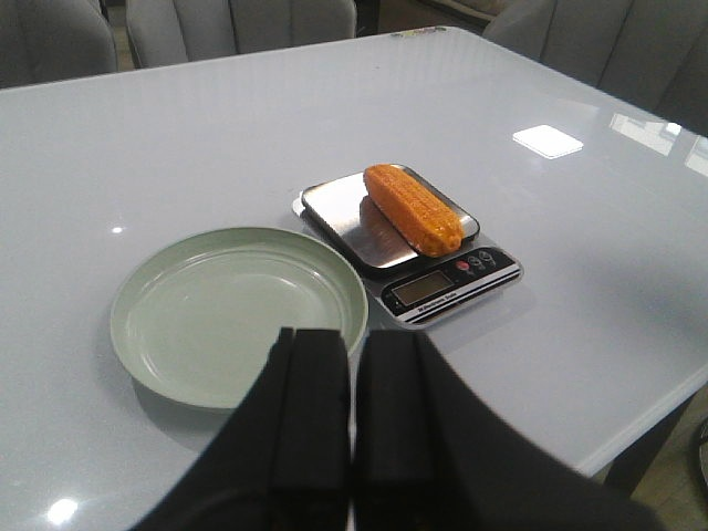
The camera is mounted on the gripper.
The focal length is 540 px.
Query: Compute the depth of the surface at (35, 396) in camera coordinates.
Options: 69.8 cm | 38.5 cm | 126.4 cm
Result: 38.5 cm
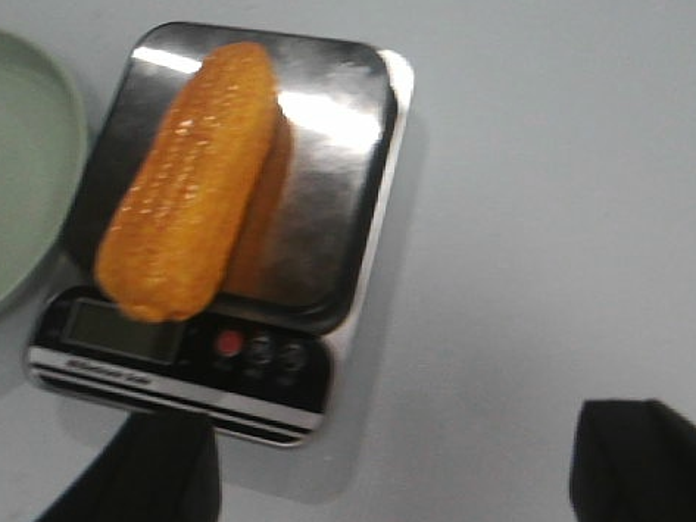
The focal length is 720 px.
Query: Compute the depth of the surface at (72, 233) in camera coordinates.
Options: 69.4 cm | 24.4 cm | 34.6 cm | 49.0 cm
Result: 34.6 cm
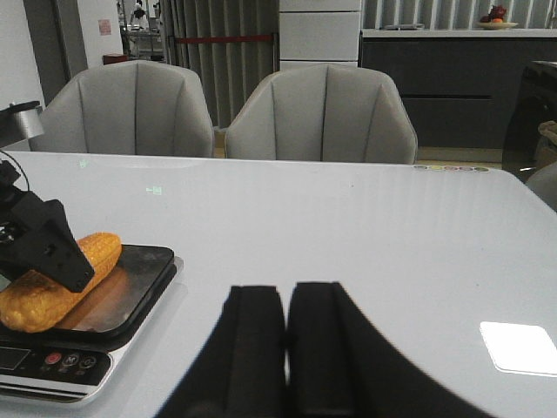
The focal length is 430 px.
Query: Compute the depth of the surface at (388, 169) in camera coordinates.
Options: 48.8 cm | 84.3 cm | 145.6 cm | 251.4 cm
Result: 84.3 cm
